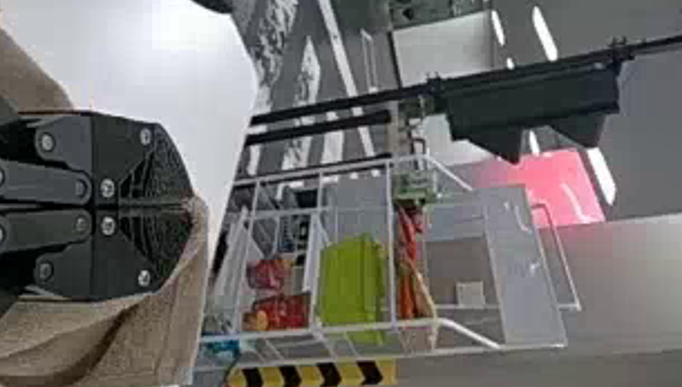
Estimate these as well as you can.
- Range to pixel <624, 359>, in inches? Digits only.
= 75.0
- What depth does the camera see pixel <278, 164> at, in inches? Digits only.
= 131.7
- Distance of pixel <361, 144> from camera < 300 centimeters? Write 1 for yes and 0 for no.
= 0
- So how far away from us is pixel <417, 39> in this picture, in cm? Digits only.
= 1131.2
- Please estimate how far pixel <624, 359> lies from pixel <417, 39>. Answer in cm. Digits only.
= 1034.5
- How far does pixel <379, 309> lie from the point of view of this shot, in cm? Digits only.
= 172.2
